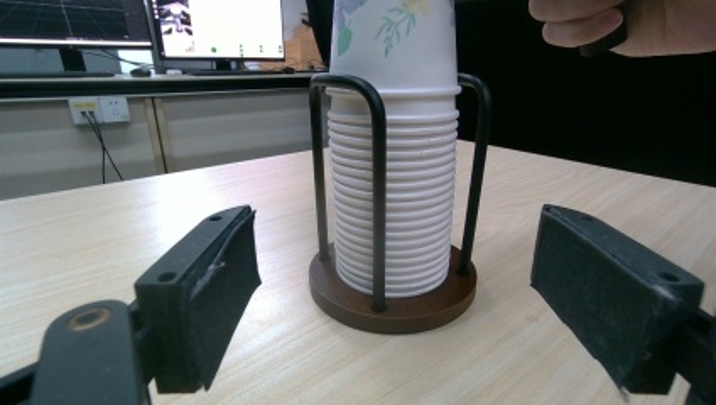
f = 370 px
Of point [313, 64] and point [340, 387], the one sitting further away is point [313, 64].
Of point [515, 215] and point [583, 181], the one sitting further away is point [583, 181].
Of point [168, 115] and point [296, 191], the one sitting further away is point [168, 115].
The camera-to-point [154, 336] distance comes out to 64 millimetres.
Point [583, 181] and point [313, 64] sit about 2010 millimetres from each other.
